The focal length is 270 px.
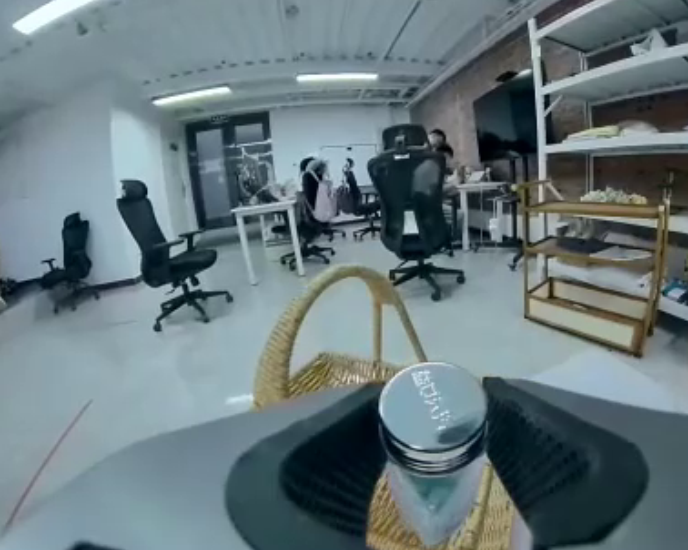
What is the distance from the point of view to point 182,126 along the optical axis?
4.919 meters

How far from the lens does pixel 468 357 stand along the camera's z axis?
120.2 cm

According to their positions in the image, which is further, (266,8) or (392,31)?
(392,31)

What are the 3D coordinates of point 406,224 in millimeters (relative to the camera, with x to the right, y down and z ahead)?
(401, -326, 1742)

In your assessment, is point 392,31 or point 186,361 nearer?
point 186,361

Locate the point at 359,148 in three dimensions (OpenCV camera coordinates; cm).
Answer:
(20.6, -239.1, 494.0)

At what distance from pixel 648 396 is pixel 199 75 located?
5412mm

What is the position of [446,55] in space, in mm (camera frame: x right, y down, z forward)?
(1403, -3460, 3297)

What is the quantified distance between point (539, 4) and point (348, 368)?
3199 millimetres

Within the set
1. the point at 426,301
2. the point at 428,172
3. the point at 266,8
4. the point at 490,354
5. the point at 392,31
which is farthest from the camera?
the point at 392,31

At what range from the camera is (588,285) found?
114.3 centimetres

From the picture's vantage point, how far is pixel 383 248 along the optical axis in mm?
3523

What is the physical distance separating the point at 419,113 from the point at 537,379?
530.1 cm

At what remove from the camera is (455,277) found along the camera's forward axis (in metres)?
2.166

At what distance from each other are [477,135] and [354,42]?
7.506 feet

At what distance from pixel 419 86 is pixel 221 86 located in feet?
10.739

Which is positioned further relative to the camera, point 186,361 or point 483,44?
point 483,44

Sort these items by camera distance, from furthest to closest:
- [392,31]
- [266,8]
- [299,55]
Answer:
[299,55] > [392,31] > [266,8]

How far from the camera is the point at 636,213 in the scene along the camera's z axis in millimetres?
675

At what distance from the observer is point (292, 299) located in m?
2.346

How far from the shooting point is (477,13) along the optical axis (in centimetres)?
208.8

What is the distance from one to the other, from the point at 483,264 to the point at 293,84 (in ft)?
13.980

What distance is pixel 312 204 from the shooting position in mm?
3002
